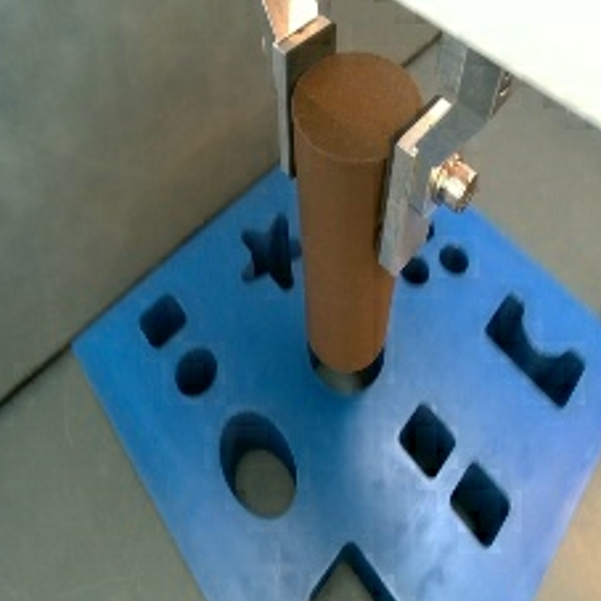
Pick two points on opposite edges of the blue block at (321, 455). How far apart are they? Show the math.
True span: about 23.3 cm
Endpoints: (191, 568), (538, 269)
Span in the image = sqrt((538 - 191)^2 + (568 - 269)^2) = 458 px
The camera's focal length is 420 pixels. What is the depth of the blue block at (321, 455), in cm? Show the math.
Distance = focal length * true span / span in the image = 420 * 23.3 / 458 = 21.4 cm
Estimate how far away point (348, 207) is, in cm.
13.1
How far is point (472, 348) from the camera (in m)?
0.236
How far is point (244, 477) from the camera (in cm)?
25.1
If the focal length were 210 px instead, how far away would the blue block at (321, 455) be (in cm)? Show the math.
Distance = focal length * true span / span in the image = 210 * 23.3 / 458 = 10.7 cm
